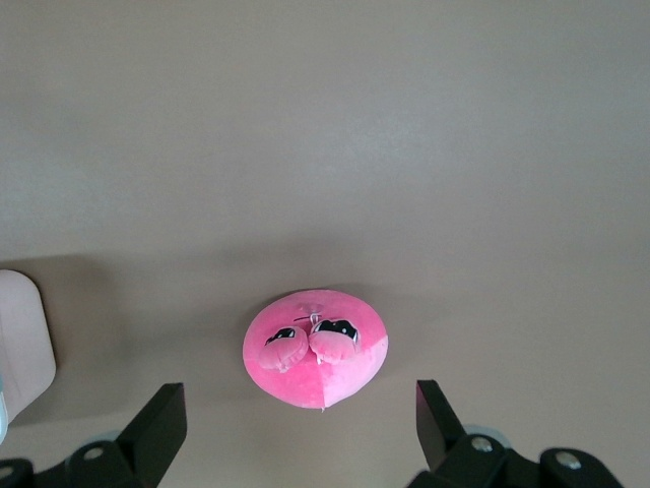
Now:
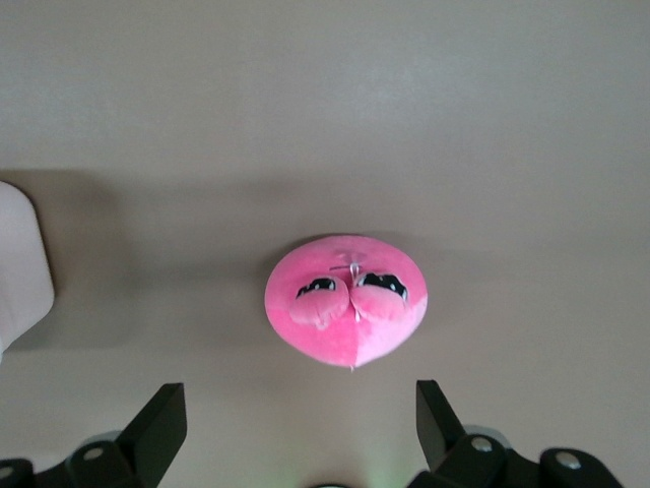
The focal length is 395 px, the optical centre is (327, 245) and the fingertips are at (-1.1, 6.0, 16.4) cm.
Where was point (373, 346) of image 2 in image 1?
[336, 385]
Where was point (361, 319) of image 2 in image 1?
[322, 362]
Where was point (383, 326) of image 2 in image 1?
[343, 367]
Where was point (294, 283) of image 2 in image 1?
[263, 335]
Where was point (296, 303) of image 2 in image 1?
[262, 352]
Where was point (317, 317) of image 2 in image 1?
[279, 361]
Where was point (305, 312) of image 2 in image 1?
[269, 359]
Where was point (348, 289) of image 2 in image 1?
[307, 336]
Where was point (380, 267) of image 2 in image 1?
[337, 315]
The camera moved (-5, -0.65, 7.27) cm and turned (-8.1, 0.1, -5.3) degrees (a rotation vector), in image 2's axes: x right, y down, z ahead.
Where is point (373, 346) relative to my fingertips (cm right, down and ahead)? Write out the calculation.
Match in image 1: (336, 385)
Lens distortion: small
Corrected for the turn = (336, 385) rotated by (8.1, -0.1, 5.3) degrees = (325, 325)
Shift in x = 325 - 373 = -48 px
Pixels from centre = 325 - 327 = -2 px
Depth = (focal length * move right - pixels from centre * move ahead) / shift = (395 * (-5) - (-2) * 7.27) / (-48) = (-1975 - (-14.54)) / (-48) = -1960.46 / (-48) = 40.8 cm
Right of the camera = (x - centre x) * depth / focal length = (373 - 327) * 40.8 / 395 = 4.8 cm
Down from the camera = (y - centre y) * depth / focal length = (346 - 245) * 40.8 / 395 = 10.4 cm
From the fingertips = (right, down, depth) - fingertips = (4.8, 10.4, 40.8) - (-1.1, 6.0, 16.4) = (5.9, 4.4, 24.4) cm
Would the fingertips close on that exact spot? no
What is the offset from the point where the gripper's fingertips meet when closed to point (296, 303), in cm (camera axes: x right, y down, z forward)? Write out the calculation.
Match in image 1: (262, 352)
Lens distortion: small
Corrected for the turn = (262, 352) rotated by (8.1, -0.1, 5.3) degrees = (256, 288)
Shift in x = 256 - 296 = -40 px
Pixels from centre = 256 - 327 = -71 px
Depth = (focal length * move right - pixels from centre * move ahead) / shift = (395 * (-5) - (-71) * 7.27) / (-40) = (-1975 - (-516.17)) / (-40) = -1458.83 / (-40) = 36.5 cm
Right of the camera = (x - centre x) * depth / focal length = (296 - 327) * 36.5 / 395 = -2.9 cm
Down from the camera = (y - centre y) * depth / focal length = (303 - 245) * 36.5 / 395 = 5.4 cm
From the fingertips = (right, down, depth) - fingertips = (-2.9, 5.4, 36.5) - (-1.1, 6.0, 16.4) = (-1.8, -0.6, 20.1) cm
Would the fingertips close on that exact spot? no
